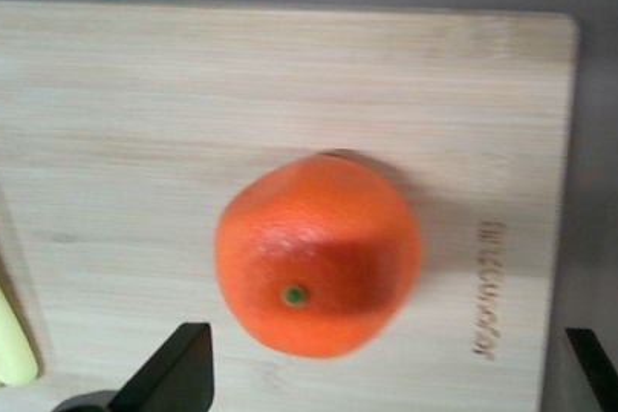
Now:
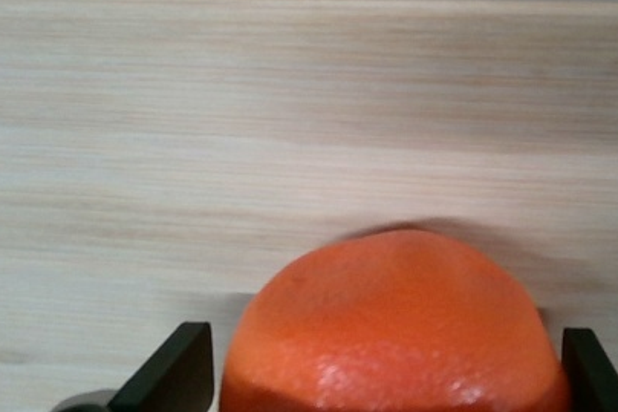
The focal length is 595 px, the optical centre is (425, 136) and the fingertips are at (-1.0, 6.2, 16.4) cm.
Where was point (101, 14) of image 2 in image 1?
[116, 17]
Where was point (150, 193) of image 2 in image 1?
[151, 130]
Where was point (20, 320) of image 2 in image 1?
[69, 214]
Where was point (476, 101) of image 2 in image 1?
[350, 73]
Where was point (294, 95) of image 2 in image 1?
[239, 69]
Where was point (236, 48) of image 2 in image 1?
[201, 39]
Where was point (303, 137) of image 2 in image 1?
[246, 95]
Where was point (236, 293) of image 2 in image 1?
[208, 194]
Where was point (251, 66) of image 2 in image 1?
[211, 51]
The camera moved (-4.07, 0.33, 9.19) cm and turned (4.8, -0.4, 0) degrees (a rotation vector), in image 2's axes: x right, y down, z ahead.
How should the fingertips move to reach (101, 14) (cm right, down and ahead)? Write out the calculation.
In image 1: (116, 17)
Lens distortion: small
Corrected for the turn = (116, 17) rotated by (-4.8, 0.4, 0) degrees = (125, 68)
Shift in y = 68 - 14 = 54 px
Pixels from centre = 68 - 136 = -68 px
Depth = (focal length × move down - pixels from centre × move ahead) / shift = (595 × 0.33 - (-68) × 9.19) / 54 = (196.35 - (-624.92)) / 54 = 821.27 / 54 = 15.2 cm
Right of the camera = (x - centre x) × depth / focal length = (101 - 425) × 15.2 / 595 = -8.3 cm
Down from the camera = (y - centre y) × depth / focal length = (14 - 136) × 15.2 / 595 = -3.1 cm
From the fingertips = (right, down, depth) - fingertips = (-8.3, -3.1, 15.2) - (-1.0, 6.2, 16.4) = (-7.3, -9.3, -1.2) cm
Is that point where the fingertips would close? no
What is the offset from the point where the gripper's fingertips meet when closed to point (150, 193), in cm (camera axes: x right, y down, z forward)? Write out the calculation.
In image 1: (151, 130)
Lens distortion: small
Corrected for the turn = (151, 130) rotated by (-4.8, 0.4, 0) degrees = (155, 180)
Shift in y = 180 - 193 = -13 px
Pixels from centre = 180 - 136 = 44 px
Depth = (focal length × move down - pixels from centre × move ahead) / shift = (595 × 0.33 - 44 × 9.19) / (-13) = (196.35 - 404.36) / (-13) = -208.01 / (-13) = 16.0 cm
Right of the camera = (x - centre x) × depth / focal length = (150 - 425) × 16.0 / 595 = -7.4 cm
Down from the camera = (y - centre y) × depth / focal length = (193 - 136) × 16.0 / 595 = 1.5 cm
From the fingertips = (right, down, depth) - fingertips = (-7.4, 1.5, 16.0) - (-1.0, 6.2, 16.4) = (-6.4, -4.7, -0.4) cm
Is that point where the fingertips would close? no
